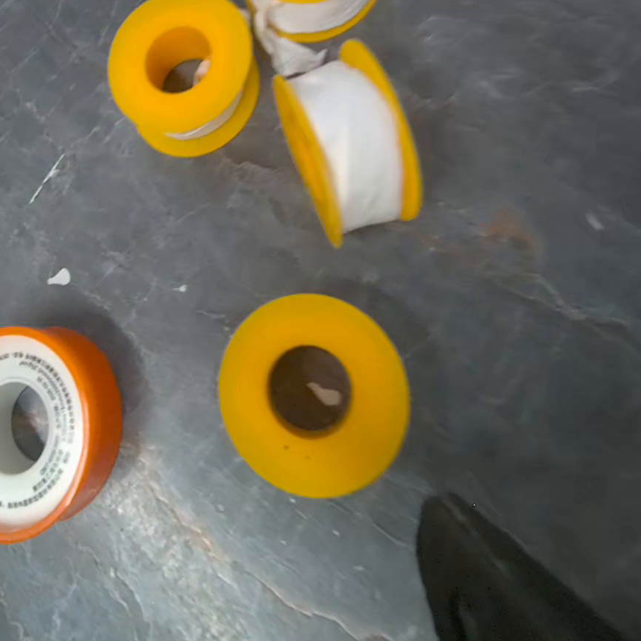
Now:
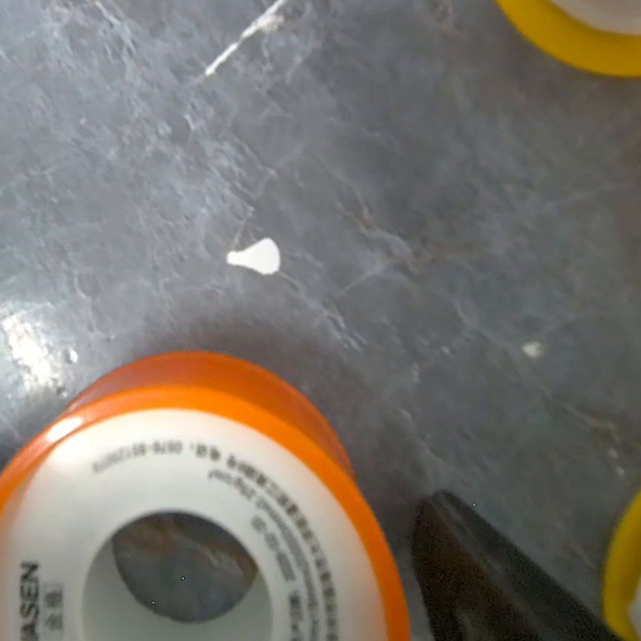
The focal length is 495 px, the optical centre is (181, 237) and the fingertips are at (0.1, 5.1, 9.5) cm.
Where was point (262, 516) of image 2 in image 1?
[40, 375]
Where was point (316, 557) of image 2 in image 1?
[62, 387]
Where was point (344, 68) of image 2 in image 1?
[86, 184]
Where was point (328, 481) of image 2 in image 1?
[60, 352]
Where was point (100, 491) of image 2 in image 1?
out of view
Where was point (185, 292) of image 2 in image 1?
[32, 302]
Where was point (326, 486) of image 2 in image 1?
[59, 355]
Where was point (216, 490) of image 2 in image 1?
[23, 370]
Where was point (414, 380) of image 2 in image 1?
[133, 317]
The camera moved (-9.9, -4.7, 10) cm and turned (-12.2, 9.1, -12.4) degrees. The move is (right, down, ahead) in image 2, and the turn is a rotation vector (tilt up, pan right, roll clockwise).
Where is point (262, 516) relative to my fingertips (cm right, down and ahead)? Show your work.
Same point in image 1: (40, 375)
Lens distortion: small
Without the rotation = (40, 375) rotated by (12.2, -9.1, 12.4) degrees = (-60, 229)
Disparity in x = -60 - 262 = -322 px
Pixels from centre = -60 - 181 = -241 px
Depth = (focal length * move right - pixels from centre * move ahead) / disparity = (495 * (-9.9) - (-241) * 10) / (-322) = (-4900.5 - (-2410)) / (-322) = -2490.5 / (-322) = 7.7 cm
Right of the camera ~ 1.3 cm
Down from the camera ~ 4.1 cm
Offset = (right, down, depth) - fingertips = (1.3, 4.1, 7.7) - (0.1, 5.1, 9.5) = (1.2, -1.0, -1.8) cm
Would the fingertips close on that exact spot? maybe
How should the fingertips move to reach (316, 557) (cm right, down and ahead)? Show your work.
Same point in image 1: (62, 387)
Lens distortion: small
Without the rotation = (62, 387) rotated by (12.2, -9.1, 12.4) degrees = (-38, 245)
Disparity in x = -38 - 316 = -354 px
Pixels from centre = -38 - 181 = -219 px
Depth = (focal length * move right - pixels from centre * move ahead) / disparity = (495 * (-9.9) - (-219) * 10) / (-354) = (-4900.5 - (-2190)) / (-354) = -2710.5 / (-354) = 7.7 cm
Right of the camera ~ 2.1 cm
Down from the camera ~ 4.6 cm
Offset = (right, down, depth) - fingertips = (2.1, 4.6, 7.7) - (0.1, 5.1, 9.5) = (2.0, -0.5, -1.8) cm
Would the fingertips close on that exact spot? maybe
